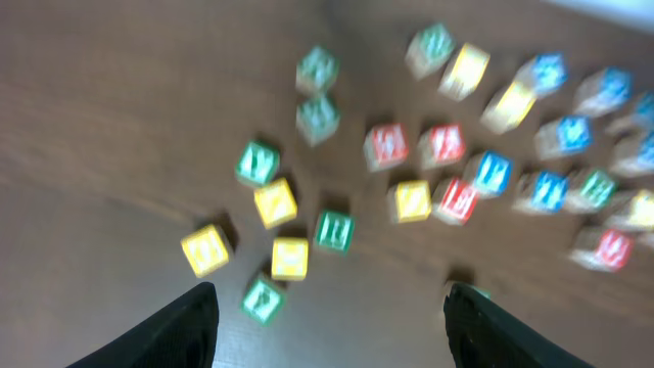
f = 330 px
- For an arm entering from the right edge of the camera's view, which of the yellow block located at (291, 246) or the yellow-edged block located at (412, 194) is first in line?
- the yellow-edged block
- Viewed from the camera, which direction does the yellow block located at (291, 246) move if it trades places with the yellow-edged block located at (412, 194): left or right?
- right
